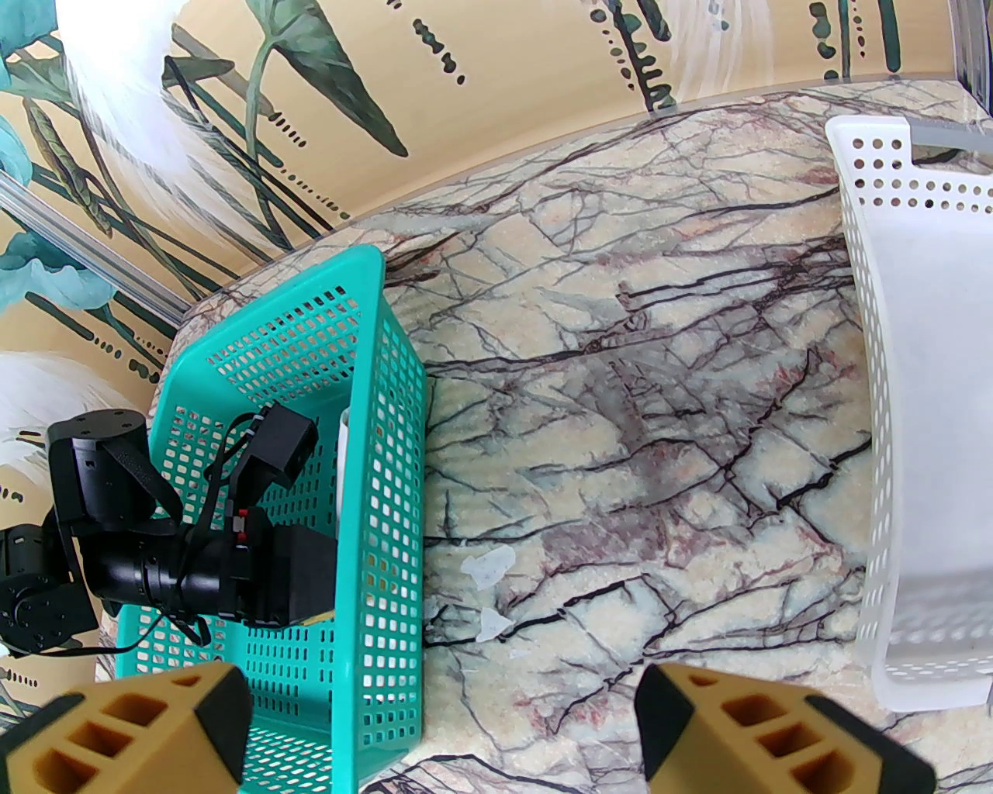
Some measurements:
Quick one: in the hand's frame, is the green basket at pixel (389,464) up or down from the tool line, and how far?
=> It's 8.3cm down.
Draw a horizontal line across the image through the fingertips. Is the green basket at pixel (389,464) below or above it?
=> In the image, the green basket at pixel (389,464) is above the fingertips.
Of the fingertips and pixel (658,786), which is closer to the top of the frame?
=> The fingertips are nearer the top of the frame than pixel (658,786).
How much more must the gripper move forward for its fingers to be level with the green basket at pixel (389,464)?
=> Approximately 19.0cm.
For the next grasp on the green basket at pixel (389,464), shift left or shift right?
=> The answer is left.
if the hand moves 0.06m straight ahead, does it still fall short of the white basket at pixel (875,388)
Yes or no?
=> Yes
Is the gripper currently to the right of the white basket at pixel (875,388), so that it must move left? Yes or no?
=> No
